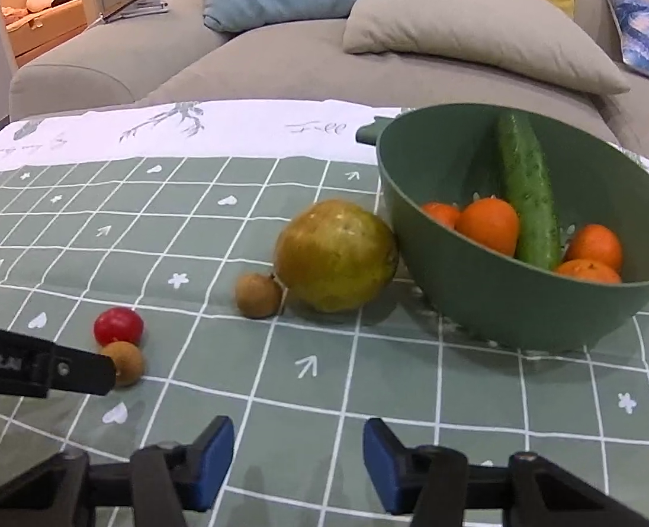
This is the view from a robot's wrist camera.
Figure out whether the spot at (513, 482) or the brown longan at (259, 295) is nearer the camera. the spot at (513, 482)
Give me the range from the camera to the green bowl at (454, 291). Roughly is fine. 22 cm
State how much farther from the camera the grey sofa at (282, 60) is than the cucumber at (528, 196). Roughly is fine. 40 cm
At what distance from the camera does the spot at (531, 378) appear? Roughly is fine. 22 cm
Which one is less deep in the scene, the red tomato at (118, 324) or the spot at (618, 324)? the spot at (618, 324)
